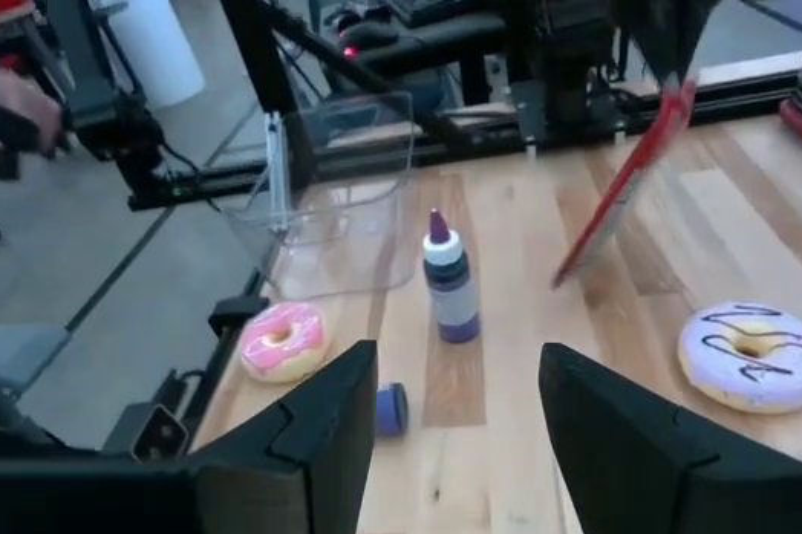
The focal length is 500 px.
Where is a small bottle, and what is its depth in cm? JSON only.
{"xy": [446, 257], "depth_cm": 36.5}
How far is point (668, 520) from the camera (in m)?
0.062
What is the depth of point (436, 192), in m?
0.617
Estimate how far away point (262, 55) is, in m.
0.595
